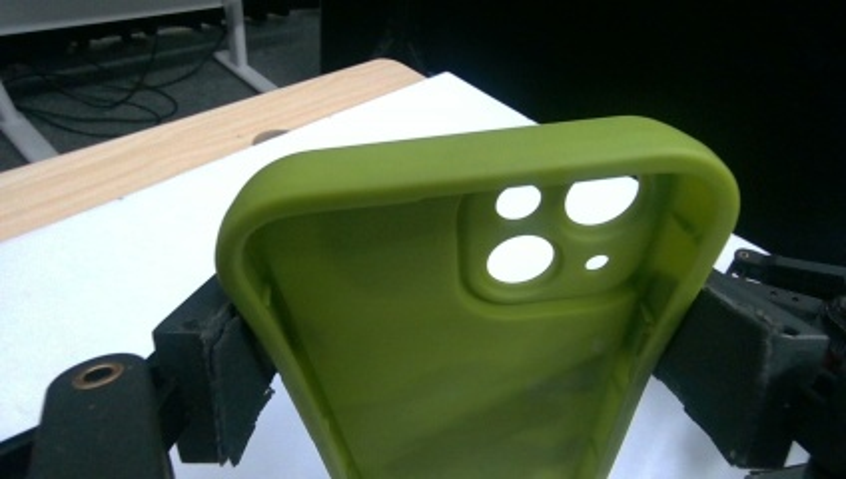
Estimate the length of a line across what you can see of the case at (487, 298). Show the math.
True size: about 7.6 cm
Endpoints: (232, 298), (693, 298)
Apparent size = 693 - 232 = 461 px
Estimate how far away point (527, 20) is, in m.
0.970
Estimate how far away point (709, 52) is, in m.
0.688
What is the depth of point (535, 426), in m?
0.109
